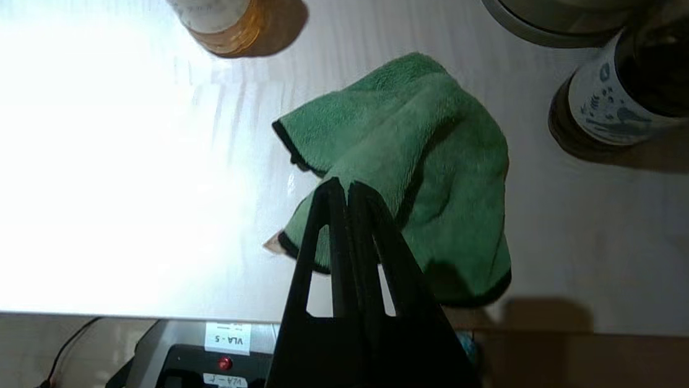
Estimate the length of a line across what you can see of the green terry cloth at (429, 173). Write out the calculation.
Actual size ≈ 17.1 cm
Edge pixels: (342, 90), (507, 248)
Size in the image = sqrt((507 - 342)^2 + (248 - 90)^2) = 228 px
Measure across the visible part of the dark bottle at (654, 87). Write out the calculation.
Actual size ≈ 5.9 cm
Edge pixels: (611, 39), (686, 123)
Size in the image = sqrt((686 - 611)^2 + (123 - 39)^2) = 113 px
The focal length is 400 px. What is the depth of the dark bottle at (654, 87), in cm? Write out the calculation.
Depth = focal length * actual size / size in the image = 400 * 5.9 / 113 = 20.9 cm
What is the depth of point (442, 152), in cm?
27.6
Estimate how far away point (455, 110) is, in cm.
26.1
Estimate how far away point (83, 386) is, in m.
1.16
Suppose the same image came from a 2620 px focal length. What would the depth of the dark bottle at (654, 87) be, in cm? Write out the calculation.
Depth = focal length * actual size / size in the image = 2620 * 5.9 / 113 = 136.8 cm
